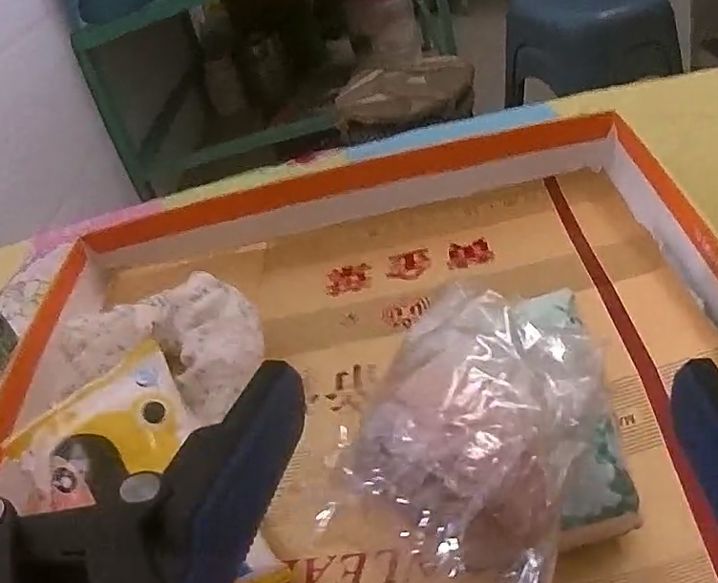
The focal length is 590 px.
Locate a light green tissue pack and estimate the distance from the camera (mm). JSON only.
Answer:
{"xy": [599, 470], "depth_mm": 129}

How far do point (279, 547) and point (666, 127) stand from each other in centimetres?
29.2

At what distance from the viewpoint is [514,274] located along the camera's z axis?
9.31 inches

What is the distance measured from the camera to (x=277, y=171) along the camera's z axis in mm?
371

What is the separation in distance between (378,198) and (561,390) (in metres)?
0.18

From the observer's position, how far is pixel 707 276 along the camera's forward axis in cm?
18.5

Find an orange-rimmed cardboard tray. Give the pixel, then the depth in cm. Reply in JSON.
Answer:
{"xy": [347, 177], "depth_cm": 28.6}

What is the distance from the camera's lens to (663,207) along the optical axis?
0.22 m

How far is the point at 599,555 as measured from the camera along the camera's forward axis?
0.14 m

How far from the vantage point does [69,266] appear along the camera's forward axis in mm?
296

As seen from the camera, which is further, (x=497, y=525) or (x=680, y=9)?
(x=680, y=9)

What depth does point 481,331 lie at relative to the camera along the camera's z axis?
0.455 feet

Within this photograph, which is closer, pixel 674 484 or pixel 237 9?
pixel 674 484

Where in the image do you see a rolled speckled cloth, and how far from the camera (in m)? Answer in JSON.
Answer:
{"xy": [194, 326], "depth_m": 0.225}

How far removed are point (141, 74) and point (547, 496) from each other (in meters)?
1.63

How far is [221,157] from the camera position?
1617 millimetres

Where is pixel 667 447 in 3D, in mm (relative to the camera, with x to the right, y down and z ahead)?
(91, 51, 157)

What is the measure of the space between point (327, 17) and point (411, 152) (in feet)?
5.94

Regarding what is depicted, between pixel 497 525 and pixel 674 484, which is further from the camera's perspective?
pixel 674 484

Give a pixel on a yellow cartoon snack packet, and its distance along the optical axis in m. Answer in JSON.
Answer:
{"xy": [101, 422], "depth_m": 0.191}

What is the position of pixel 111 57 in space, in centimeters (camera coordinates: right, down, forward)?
(-63.2, -53.0, 126.2)
